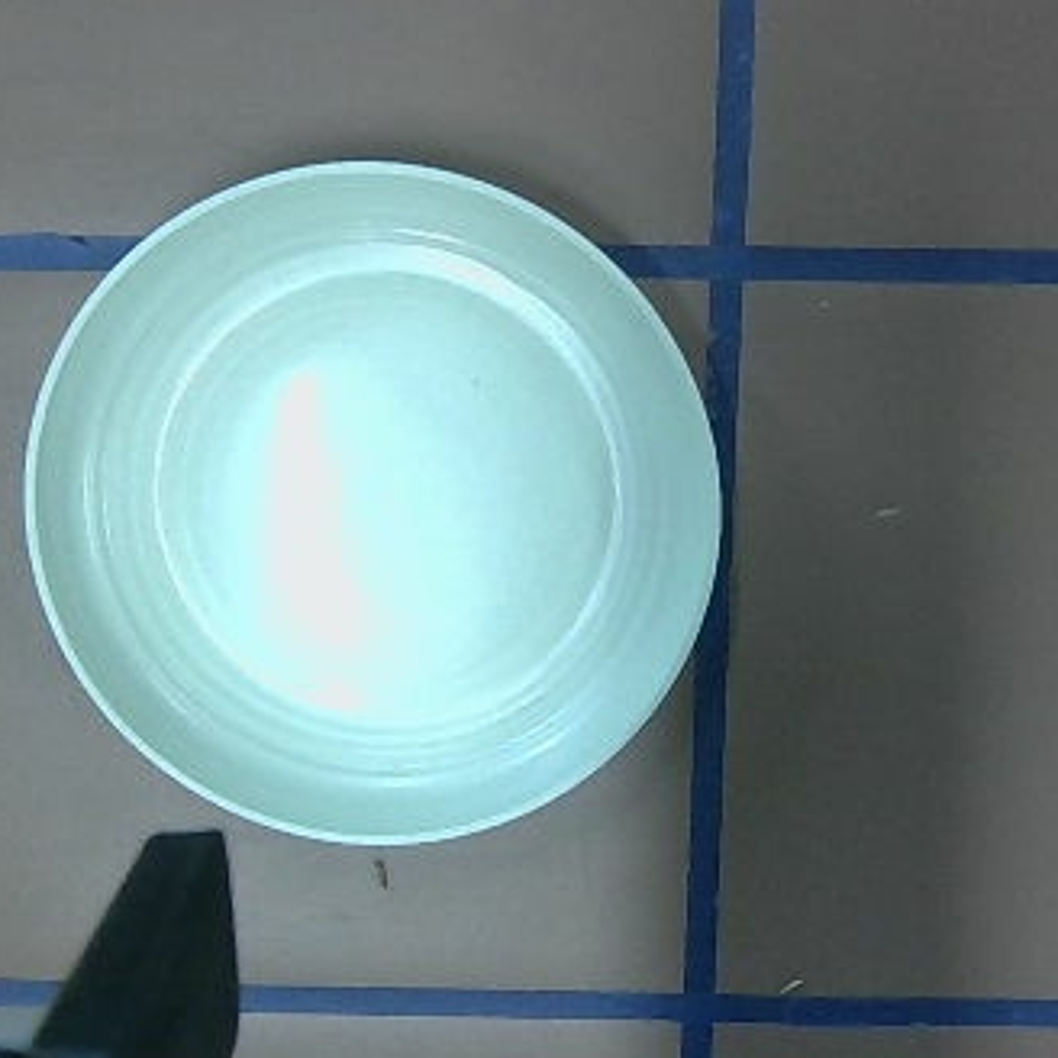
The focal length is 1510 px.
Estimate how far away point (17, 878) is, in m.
0.476
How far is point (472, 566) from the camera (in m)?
0.448
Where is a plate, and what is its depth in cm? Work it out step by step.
Location: (372, 479)
Endpoints: (27, 503), (717, 503)
Size in the image = 717 - 27 = 690 px
True size ~ 19.6 cm
Depth = focal length * true size / size in the image = 1510 * 19.6 / 690 = 42.9 cm
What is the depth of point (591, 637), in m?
0.446
